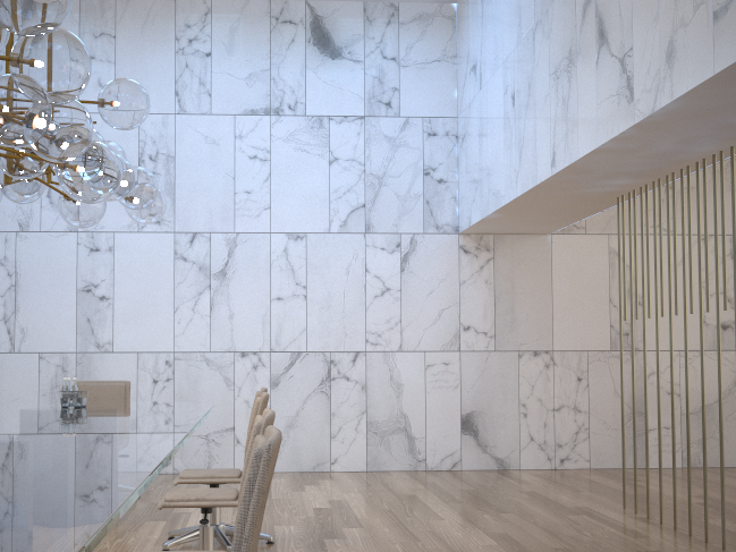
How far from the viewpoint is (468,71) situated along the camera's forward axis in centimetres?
1030

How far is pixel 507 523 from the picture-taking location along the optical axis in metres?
7.20

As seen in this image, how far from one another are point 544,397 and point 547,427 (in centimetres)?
32

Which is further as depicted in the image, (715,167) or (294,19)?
(294,19)

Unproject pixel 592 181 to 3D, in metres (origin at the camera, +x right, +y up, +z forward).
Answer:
(1.68, 0.71, 7.66)

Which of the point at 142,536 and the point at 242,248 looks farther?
the point at 242,248

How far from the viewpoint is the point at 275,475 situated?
10.1 meters

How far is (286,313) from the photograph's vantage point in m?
10.5

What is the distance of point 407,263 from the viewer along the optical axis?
10.7 meters

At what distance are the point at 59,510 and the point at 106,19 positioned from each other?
9.09 metres

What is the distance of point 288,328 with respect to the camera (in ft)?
34.4

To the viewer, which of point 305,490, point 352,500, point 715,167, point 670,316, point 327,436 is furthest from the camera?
point 327,436

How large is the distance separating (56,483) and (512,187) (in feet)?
20.6

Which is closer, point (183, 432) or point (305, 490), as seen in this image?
point (183, 432)

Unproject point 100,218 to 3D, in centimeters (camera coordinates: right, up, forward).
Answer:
(-161, 35, 600)

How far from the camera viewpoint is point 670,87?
5310 mm

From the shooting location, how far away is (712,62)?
4.83 meters

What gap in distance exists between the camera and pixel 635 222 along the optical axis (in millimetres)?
7725

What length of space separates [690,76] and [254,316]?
6.21 m

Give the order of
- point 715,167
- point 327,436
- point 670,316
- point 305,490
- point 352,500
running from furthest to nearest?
point 327,436 → point 305,490 → point 352,500 → point 670,316 → point 715,167

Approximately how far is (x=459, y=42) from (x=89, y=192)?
23.3 ft

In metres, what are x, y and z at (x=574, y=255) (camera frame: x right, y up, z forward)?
(2.20, 0.22, 10.88)

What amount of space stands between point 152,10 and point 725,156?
6.33 meters
